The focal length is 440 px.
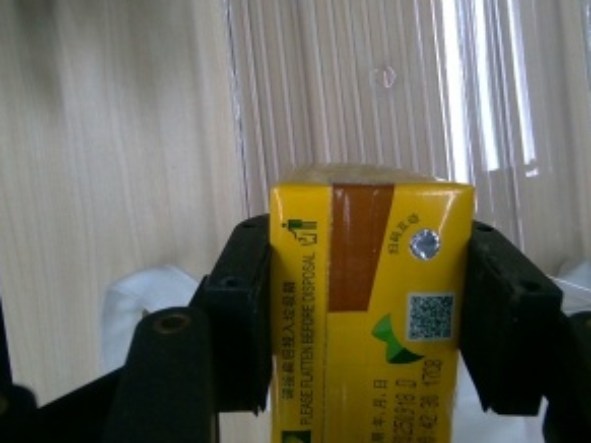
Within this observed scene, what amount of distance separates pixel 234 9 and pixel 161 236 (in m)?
0.142

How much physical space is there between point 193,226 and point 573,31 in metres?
0.256

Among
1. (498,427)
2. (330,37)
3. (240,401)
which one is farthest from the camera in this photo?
(330,37)

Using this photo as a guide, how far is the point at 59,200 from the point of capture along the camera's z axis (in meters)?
0.269

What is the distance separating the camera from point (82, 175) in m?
0.268

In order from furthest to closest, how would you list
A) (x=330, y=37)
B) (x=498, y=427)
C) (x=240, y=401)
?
(x=330, y=37) > (x=498, y=427) > (x=240, y=401)

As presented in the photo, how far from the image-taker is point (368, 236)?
0.083 metres

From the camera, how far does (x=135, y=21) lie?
265 millimetres

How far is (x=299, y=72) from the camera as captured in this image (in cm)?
26.1

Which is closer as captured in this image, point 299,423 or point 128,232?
point 299,423

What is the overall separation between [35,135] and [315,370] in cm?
25.4

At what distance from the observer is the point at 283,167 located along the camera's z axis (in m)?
0.262

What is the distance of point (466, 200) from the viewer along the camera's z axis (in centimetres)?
8.2

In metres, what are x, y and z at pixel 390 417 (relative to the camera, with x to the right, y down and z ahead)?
(0.020, 0.040, 0.089)

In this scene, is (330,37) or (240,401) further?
(330,37)

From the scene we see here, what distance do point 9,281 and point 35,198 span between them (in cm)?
5.2

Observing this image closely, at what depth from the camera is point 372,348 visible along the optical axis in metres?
0.087

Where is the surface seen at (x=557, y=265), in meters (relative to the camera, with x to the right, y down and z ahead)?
(0.157, 0.026, 0.256)

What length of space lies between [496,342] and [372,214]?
1.20 inches

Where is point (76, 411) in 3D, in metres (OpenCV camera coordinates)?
(-0.031, 0.027, 0.065)

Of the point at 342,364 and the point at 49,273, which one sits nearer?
the point at 342,364

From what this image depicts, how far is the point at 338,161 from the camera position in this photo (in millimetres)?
261

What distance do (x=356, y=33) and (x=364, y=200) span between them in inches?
8.23
